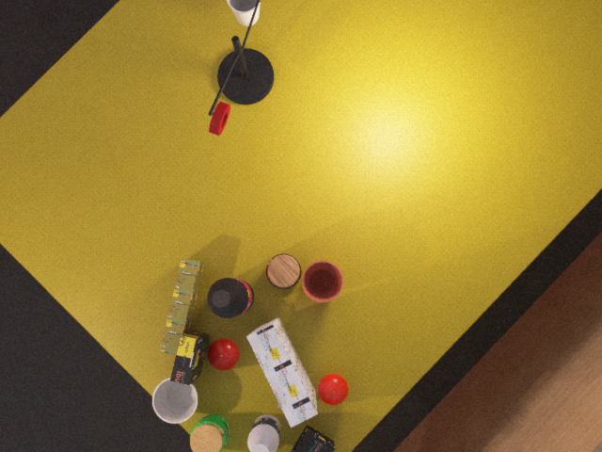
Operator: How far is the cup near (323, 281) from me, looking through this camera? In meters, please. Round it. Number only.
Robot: 1.6
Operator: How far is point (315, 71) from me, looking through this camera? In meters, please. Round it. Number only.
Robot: 1.7
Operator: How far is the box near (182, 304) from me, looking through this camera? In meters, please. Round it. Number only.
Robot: 1.5
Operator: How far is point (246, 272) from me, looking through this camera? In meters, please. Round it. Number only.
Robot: 1.6
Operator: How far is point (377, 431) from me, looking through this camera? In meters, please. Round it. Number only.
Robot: 2.4
